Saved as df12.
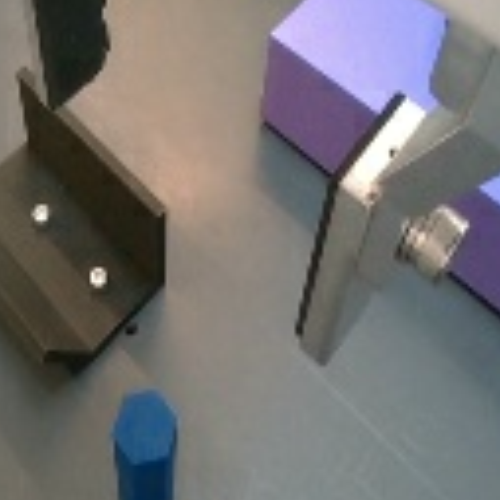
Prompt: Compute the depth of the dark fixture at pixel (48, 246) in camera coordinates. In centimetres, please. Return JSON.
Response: {"result_cm": 35.1}

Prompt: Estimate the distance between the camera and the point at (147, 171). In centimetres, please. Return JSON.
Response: {"result_cm": 39.5}

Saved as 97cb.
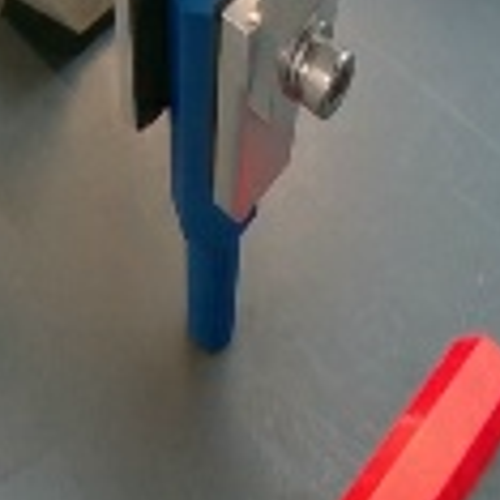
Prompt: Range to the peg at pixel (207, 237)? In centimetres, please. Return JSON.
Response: {"result_cm": 17.3}

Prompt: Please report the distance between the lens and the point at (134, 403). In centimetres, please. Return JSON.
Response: {"result_cm": 19.6}

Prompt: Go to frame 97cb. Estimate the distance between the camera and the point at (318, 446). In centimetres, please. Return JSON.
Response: {"result_cm": 19.7}

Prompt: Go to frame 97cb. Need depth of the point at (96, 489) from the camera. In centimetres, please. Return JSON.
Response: {"result_cm": 18.5}

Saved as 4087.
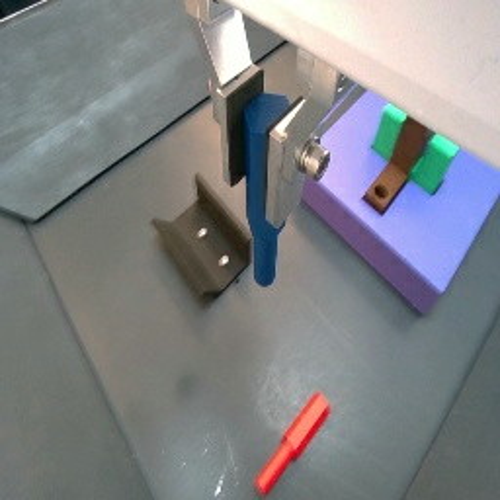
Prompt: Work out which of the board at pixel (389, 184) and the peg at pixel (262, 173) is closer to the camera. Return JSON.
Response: {"result": "peg"}

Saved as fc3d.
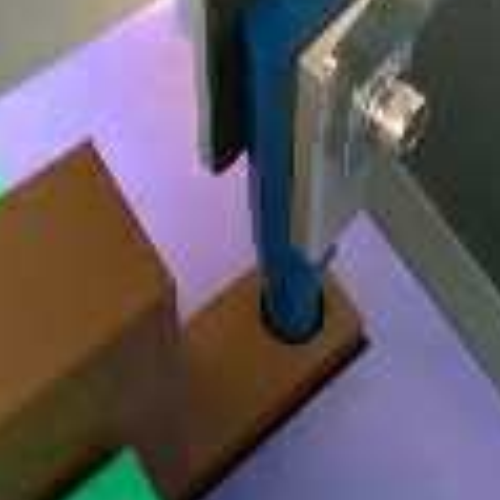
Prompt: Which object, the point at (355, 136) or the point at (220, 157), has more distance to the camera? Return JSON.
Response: {"result": "point at (220, 157)"}

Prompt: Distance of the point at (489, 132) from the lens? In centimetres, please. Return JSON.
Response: {"result_cm": 25.9}

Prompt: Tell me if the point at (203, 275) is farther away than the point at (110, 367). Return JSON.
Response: {"result": true}

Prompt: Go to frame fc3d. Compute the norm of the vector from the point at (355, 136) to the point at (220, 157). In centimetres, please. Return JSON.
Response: {"result_cm": 4.3}

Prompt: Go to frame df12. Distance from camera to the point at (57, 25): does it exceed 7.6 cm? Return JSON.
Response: {"result": true}

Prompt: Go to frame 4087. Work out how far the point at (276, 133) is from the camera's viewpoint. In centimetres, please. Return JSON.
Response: {"result_cm": 11.6}

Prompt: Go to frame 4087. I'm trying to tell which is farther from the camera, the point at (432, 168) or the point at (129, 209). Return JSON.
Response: {"result": "point at (129, 209)"}

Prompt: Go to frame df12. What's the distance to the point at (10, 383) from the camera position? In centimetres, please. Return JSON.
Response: {"result_cm": 31.1}

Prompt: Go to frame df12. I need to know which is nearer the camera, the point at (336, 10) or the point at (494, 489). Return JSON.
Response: {"result": "point at (494, 489)"}

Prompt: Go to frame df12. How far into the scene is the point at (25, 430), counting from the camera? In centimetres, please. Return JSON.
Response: {"result_cm": 30.0}

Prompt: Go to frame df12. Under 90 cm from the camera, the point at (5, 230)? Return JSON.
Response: {"result": true}

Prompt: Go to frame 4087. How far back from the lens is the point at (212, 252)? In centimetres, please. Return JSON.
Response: {"result_cm": 44.7}

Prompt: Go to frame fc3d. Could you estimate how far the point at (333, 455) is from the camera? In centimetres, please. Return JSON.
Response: {"result_cm": 18.1}

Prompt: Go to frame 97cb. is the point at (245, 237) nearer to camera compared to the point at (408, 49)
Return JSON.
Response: {"result": true}

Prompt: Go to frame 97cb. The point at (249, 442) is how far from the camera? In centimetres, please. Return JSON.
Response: {"result_cm": 19.5}

